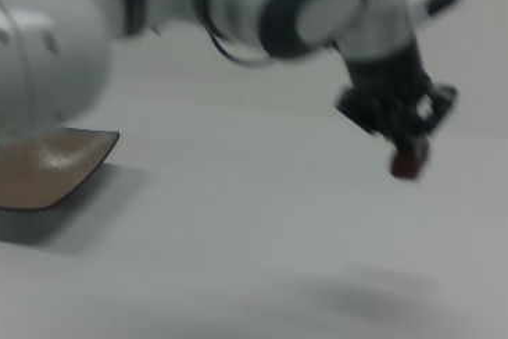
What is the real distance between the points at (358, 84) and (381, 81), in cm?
2.6
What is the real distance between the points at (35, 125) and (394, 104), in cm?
41.5
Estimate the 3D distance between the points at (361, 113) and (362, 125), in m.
0.015
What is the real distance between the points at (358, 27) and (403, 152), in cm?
20.7
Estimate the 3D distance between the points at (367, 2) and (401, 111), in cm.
15.9
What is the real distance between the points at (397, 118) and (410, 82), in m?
0.092
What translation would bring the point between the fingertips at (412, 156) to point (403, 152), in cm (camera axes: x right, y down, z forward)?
-1.4, -0.5, -1.4
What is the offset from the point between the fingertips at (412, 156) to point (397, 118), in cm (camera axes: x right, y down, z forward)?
-2.2, -4.1, -2.4
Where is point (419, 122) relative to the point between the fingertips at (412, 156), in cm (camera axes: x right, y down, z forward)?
-0.2, -3.6, -4.1
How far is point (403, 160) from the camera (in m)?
0.938
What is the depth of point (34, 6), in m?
0.577
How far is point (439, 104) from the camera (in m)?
0.862
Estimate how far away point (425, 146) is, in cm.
92.4
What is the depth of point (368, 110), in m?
0.921
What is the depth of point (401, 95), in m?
0.862
